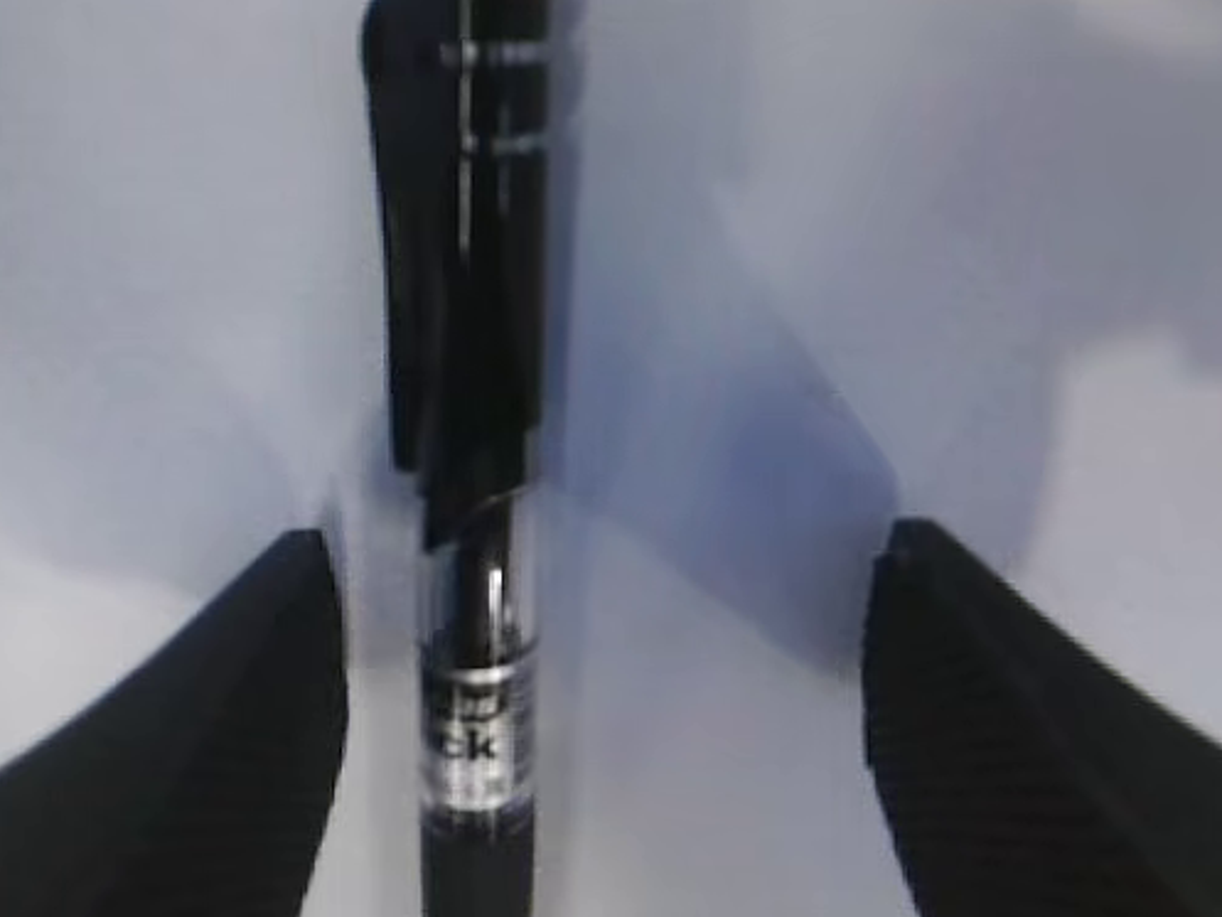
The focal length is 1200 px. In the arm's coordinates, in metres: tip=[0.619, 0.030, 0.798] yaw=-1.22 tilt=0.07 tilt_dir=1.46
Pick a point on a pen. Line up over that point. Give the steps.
Pen: at (475, 428)
Spot straight below the gripper: (596, 553)
Error right in the image ≈ -0.011 m
Error up in the image ≈ 0.018 m
Image right, in the arm's axes = (cos(yaw), sin(yaw)) = (cos(-1.22), sin(-1.22)) = (0.344, -0.939)
Image up, in the arm's axes = (-sin(yaw), cos(yaw)) = (0.939, 0.344)
Move = error right * image right + error up * image up = -0.011 * (0.344, -0.939) + 0.018 * (0.939, 0.344) = (0.013, 0.017) m
New position = tip + move = (0.619, 0.030) + (0.013, 0.017) = (0.632, 0.047) m
Length of the move = sqrt(0.013^2 + 0.017^2) = 0.021 m
Lined up before the move (within 0.02 m)? 0.021 >= 0.02, so no
